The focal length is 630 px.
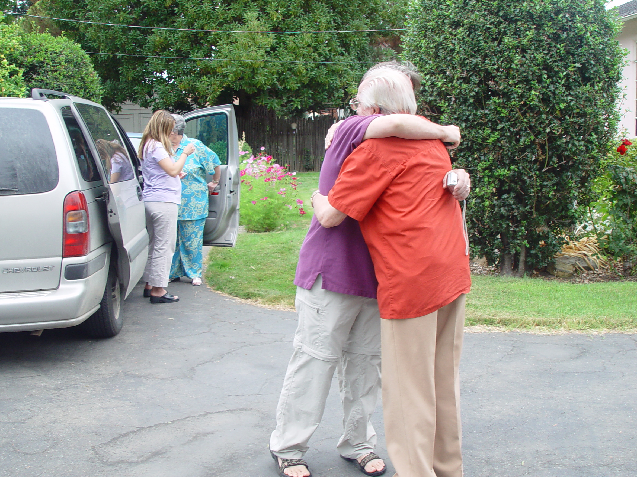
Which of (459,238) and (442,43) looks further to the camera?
(442,43)

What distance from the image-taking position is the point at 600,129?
625 cm

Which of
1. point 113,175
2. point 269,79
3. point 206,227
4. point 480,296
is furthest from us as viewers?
point 269,79

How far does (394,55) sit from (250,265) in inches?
720

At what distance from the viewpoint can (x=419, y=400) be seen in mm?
2475

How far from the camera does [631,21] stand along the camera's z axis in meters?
10.2

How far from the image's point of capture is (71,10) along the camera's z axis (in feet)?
71.8

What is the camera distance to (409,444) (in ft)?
8.11

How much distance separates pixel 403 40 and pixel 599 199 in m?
2.93

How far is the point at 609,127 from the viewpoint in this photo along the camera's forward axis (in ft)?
20.8

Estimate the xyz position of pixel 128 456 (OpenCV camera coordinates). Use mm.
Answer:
(-910, 1047, 2998)

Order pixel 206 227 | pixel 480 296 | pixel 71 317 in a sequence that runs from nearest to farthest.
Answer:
pixel 71 317 < pixel 480 296 < pixel 206 227

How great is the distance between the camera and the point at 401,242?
243cm

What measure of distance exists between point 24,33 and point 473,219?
699cm

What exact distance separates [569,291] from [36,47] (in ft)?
24.8

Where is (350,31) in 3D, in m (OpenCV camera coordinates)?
(1.14, -7.42, 22.38)

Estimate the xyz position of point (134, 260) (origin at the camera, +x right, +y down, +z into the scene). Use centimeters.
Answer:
(-146, 18, 495)

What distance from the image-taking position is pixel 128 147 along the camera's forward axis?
627 cm

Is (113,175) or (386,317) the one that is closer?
(386,317)

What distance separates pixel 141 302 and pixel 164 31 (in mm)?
16840

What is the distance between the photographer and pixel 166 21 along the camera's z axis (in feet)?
69.6

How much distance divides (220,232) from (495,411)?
430 cm
